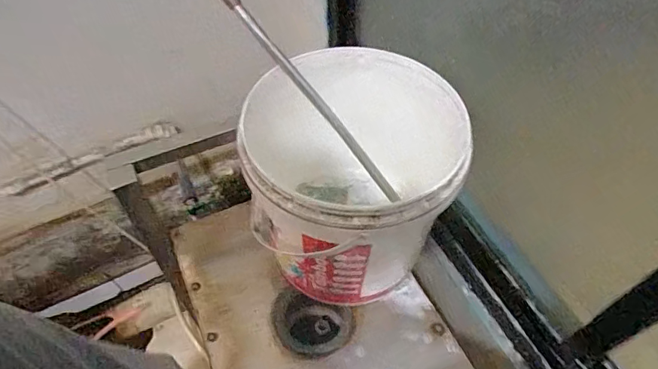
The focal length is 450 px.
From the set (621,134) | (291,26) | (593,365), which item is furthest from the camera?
(291,26)

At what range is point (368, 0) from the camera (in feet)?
3.047

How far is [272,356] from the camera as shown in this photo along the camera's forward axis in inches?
27.66

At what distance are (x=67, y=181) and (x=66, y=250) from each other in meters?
0.273

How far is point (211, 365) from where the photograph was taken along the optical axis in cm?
69.6

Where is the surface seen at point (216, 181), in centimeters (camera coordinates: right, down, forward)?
(-32.4, -0.8, 129.9)

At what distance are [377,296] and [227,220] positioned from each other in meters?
0.314

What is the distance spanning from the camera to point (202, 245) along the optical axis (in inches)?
33.87

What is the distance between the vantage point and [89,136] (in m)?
1.023

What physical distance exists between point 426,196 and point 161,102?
31.37 inches

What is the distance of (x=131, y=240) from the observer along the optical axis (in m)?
1.234

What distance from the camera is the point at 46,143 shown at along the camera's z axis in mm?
1007

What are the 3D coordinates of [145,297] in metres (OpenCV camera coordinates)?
(-0.601, 0.372, 1.472)

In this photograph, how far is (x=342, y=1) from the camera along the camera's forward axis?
932 mm

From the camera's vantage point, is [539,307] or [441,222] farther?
[441,222]

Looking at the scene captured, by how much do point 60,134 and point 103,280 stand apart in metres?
0.572

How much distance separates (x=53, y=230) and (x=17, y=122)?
0.319 metres

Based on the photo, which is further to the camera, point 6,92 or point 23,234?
point 23,234

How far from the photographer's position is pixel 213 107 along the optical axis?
3.570ft

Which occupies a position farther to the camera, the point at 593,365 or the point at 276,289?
the point at 276,289

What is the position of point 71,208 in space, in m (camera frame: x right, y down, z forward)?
(-0.640, 0.060, 1.117)

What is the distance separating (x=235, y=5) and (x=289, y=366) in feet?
1.757

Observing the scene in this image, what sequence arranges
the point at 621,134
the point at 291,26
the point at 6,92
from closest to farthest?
the point at 621,134 < the point at 6,92 < the point at 291,26
